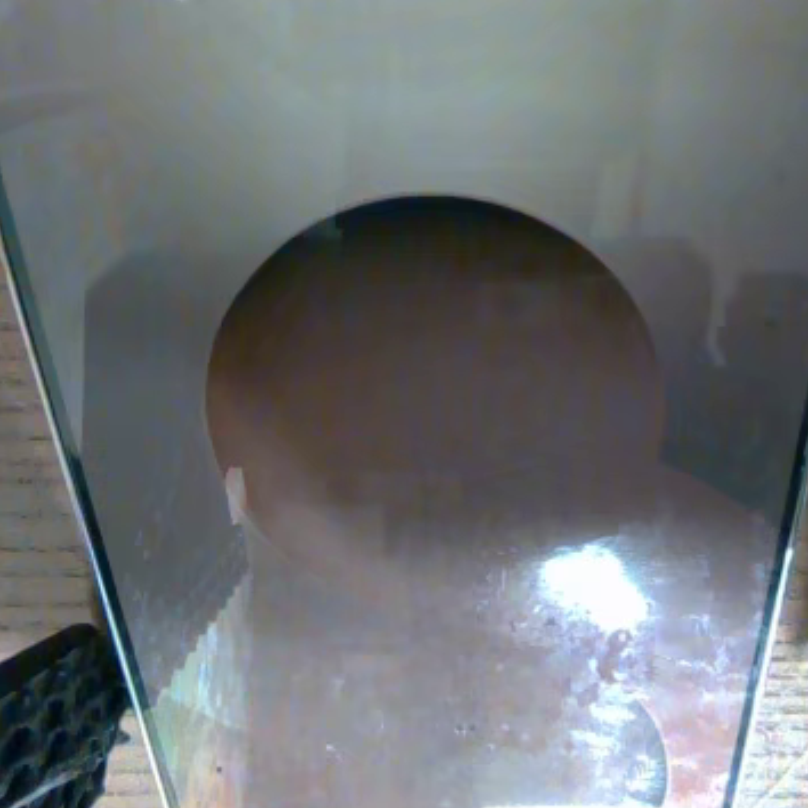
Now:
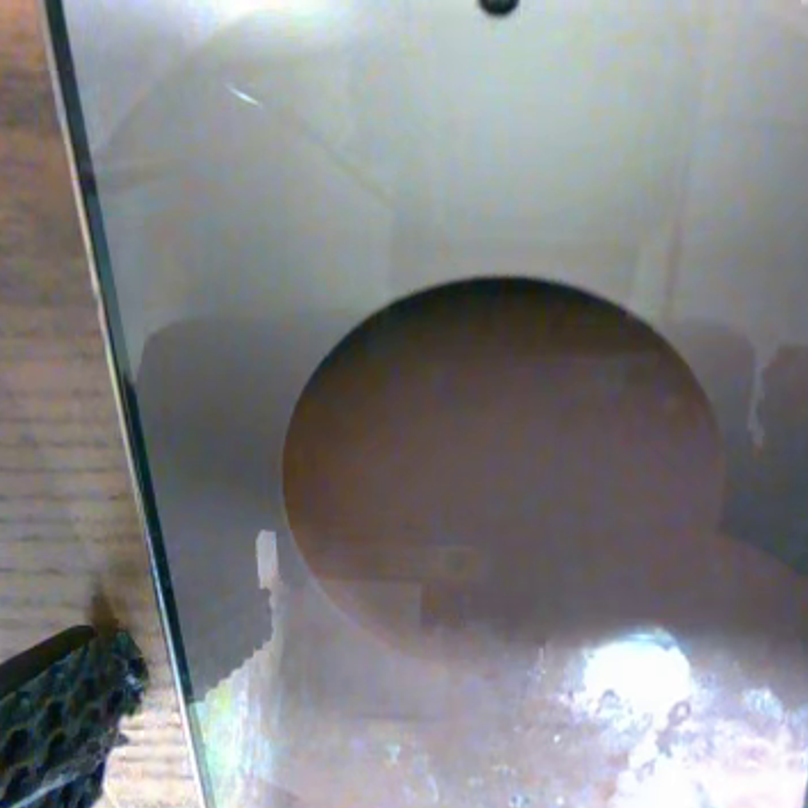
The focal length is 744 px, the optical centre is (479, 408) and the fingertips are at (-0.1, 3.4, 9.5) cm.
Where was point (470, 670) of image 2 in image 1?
[412, 603]
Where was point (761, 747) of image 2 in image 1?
[700, 670]
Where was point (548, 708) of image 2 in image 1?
[491, 638]
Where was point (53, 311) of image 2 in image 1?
out of view
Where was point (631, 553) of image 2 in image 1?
[576, 480]
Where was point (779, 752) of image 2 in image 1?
[717, 673]
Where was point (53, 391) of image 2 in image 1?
out of view
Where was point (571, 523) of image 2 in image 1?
[517, 451]
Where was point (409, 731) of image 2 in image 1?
[362, 663]
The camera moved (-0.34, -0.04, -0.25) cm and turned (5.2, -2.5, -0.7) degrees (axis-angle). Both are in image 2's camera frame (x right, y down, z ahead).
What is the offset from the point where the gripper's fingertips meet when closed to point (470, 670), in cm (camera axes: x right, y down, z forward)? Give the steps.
In image 1: (412, 603)
Lens distortion: small
With the camera's turn undone = (412, 603) rotated by (-5.2, 2.5, 0.7) degrees = (440, 676)
Disparity in x = 440 - 470 = -30 px
Pixels from centre = 440 - 479 = -39 px
Depth = (focal length × move right - pixels from centre × move ahead) / disparity = (744 × (-0.34) - (-39) × (-0.25)) / (-30) = (-252.96 - 9.75) / (-30) = -262.71 / (-30) = 8.8 cm
Right of the camera = (x - centre x) × depth / focal length = (470 - 479) × 8.8 / 744 = -0.1 cm
Down from the camera = (y - centre y) × depth / focal length = (670 - 408) × 8.8 / 744 = 3.1 cm
Offset = (right, down, depth) - fingertips = (-0.1, 3.1, 8.8) - (-0.1, 3.4, 9.5) = (0.0, -0.3, -0.7) cm
Is that point where the fingertips would close? yes
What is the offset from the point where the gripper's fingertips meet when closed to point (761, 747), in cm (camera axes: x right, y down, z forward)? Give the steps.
In image 1: (700, 670)
Lens distortion: small
With the camera's turn undone = (700, 670) rotated by (-5.2, 2.5, 0.7) degrees = (741, 756)
Disparity in x = 741 - 761 = -20 px
Pixels from centre = 741 - 479 = 262 px
Depth = (focal length × move right - pixels from centre × move ahead) / disparity = (744 × (-0.34) - 262 × (-0.25)) / (-20) = (-252.96 - (-65.5)) / (-20) = -187.46 / (-20) = 9.4 cm
Right of the camera = (x - centre x) × depth / focal length = (761 - 479) × 9.4 / 744 = 3.6 cm
Down from the camera = (y - centre y) × depth / focal length = (747 - 408) × 9.4 / 744 = 4.3 cm
Offset = (right, down, depth) - fingertips = (3.6, 4.3, 9.4) - (-0.1, 3.4, 9.5) = (3.7, 0.9, -0.1) cm
Is that point where the fingertips would close? maybe
